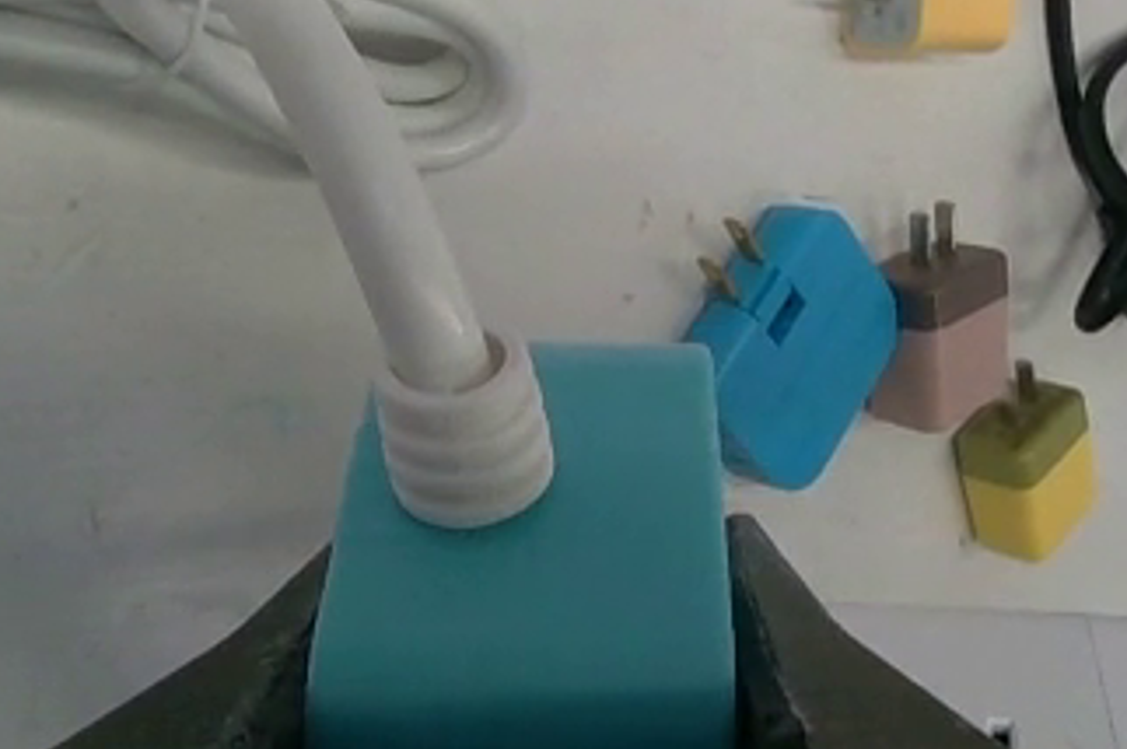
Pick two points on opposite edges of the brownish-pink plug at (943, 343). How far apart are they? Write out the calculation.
Real size ≈ 5.4 cm
Edge pixels: (932, 433), (956, 242)
Apparent size = √((956 − 932)² + (433 − 242)²) = 193 px
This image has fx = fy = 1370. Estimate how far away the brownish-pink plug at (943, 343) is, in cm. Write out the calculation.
Distance from the camera = focal length × real size ÷ apparent size = 1370 × 5.4 ÷ 193 = 38.3 cm
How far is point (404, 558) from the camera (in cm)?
10.7
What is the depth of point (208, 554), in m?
0.261
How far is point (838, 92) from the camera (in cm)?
36.9
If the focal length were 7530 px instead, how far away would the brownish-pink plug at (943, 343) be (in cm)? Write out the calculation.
Distance from the camera = focal length × real size ÷ apparent size = 7530 × 5.4 ÷ 193 = 210.7 cm
